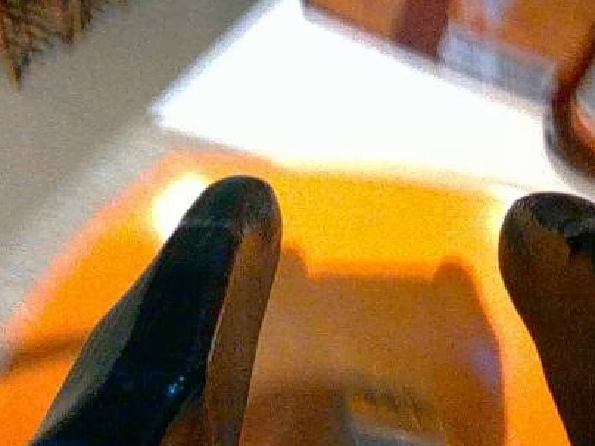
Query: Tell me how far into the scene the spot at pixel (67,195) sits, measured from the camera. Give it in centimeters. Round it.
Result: Close to 24 cm.
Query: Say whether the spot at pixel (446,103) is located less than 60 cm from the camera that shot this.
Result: Yes.
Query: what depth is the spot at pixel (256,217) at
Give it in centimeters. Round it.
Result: Approximately 9 cm.
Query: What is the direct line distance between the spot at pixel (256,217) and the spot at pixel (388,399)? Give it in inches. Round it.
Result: Around 4 in, point to point.
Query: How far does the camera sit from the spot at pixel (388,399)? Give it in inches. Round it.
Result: About 7 in from the camera.
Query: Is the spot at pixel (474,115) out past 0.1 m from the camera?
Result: Yes.
